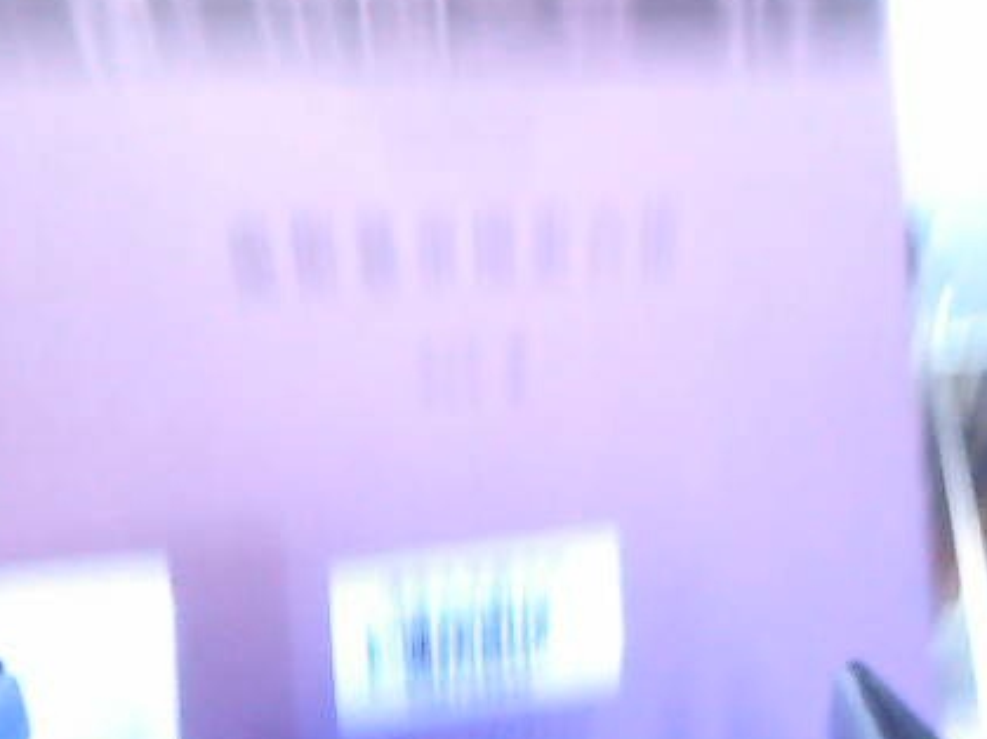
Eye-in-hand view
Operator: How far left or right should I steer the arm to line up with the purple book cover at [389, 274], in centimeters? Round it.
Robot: left 1 cm
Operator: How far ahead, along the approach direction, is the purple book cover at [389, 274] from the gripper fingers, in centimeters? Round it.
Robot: 6 cm
